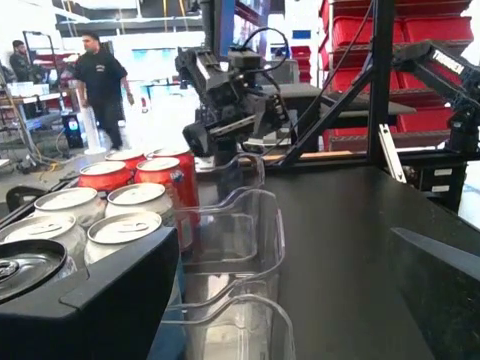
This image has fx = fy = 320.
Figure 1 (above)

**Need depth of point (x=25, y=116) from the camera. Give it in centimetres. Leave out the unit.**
403

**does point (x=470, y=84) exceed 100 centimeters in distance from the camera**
no

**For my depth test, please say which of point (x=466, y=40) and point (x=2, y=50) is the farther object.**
point (x=2, y=50)

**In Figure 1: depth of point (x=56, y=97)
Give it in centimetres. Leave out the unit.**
436

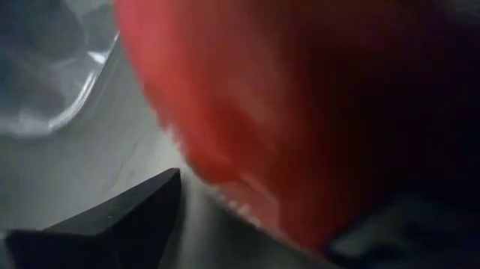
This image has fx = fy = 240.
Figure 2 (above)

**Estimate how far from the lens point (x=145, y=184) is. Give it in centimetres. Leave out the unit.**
9

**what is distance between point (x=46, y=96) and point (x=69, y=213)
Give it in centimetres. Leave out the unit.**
6

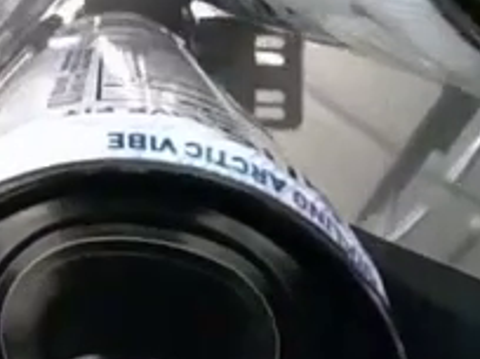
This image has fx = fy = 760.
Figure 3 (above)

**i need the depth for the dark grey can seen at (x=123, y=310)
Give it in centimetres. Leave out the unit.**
7

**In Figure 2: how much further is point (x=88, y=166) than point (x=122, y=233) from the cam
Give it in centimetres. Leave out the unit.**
6

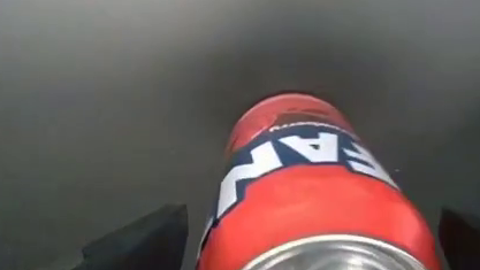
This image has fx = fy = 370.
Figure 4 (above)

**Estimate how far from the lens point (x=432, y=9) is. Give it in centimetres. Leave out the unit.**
17

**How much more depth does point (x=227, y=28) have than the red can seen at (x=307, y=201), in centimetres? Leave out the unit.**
9

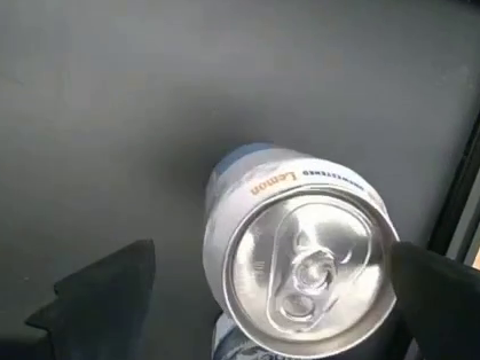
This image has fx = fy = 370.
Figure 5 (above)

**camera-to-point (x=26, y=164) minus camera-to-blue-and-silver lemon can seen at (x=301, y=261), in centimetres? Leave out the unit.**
11

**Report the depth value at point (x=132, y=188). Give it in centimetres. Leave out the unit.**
22

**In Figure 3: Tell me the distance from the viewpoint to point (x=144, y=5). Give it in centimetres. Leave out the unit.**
22

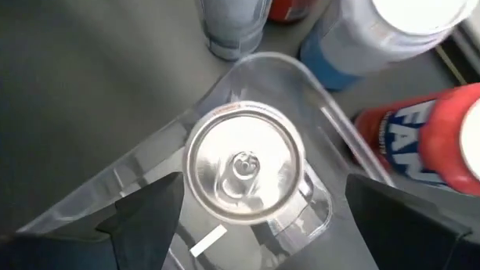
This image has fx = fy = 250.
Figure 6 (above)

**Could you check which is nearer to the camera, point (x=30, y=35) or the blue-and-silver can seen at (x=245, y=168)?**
blue-and-silver can seen at (x=245, y=168)

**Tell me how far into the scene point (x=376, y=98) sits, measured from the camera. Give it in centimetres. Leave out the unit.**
25

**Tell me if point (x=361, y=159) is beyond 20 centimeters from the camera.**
no

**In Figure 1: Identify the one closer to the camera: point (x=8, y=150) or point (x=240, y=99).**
point (x=240, y=99)

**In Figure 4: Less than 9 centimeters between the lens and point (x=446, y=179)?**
no

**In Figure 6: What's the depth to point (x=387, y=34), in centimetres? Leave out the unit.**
13

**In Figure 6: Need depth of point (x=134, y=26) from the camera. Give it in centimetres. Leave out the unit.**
25

